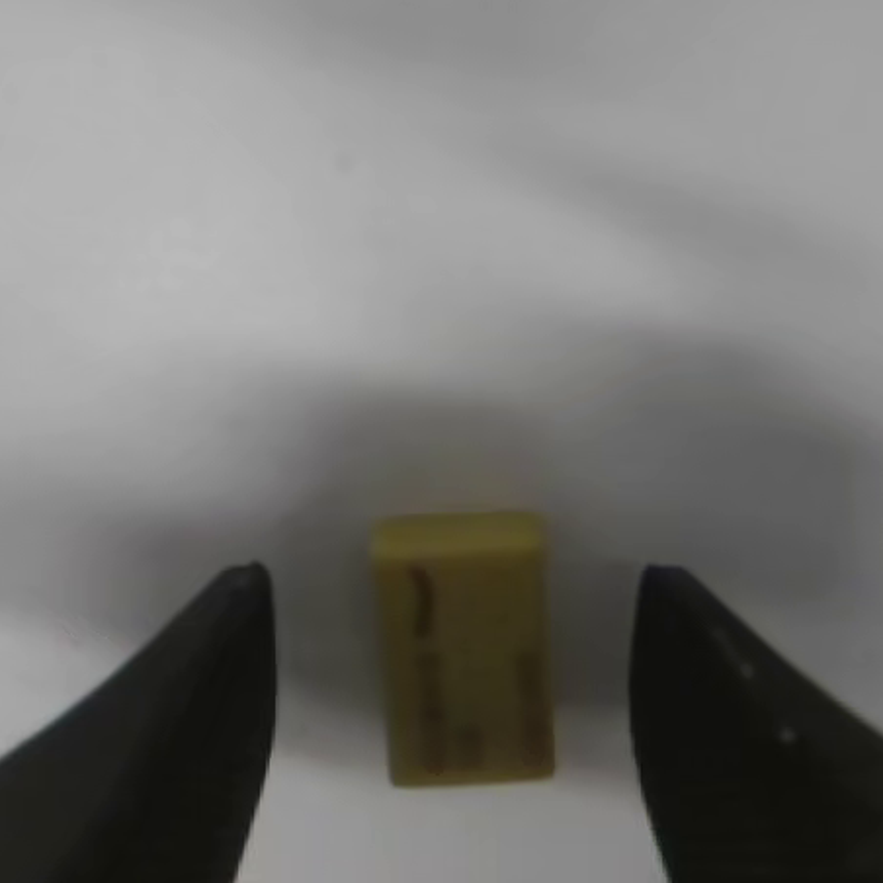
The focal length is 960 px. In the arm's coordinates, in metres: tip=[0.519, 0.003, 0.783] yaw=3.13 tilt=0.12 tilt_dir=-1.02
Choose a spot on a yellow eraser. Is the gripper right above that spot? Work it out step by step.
Yellow eraser: at (462, 649)
Where the gripper would land: (447, 634)
Gap right in the image ≈ 0.002 m
Gap up in the image ≈ 0.000 m
Image right, in the arm's axes = (cos(yaw), sin(yaw)) = (cos(3.13), sin(3.13)) = (-1.000, 0.012)
Image up, in the arm's axes = (-sin(yaw), cos(yaw)) = (-0.012, -1.000)
Move = gap right × image right + gap up × image up = 0.002 × (-1.000, 0.012) + 0.000 × (-0.012, -1.000) = (-0.002, 0.000) m
Goal = tip + move = (0.519, 0.003) + (-0.002, 0.000) = (0.517, 0.003) m
Distance to move = √((-0.002)² + 0.000²) = 0.002 m
Lined up (within 0.02 m)? 0.002 < 0.02, so yes
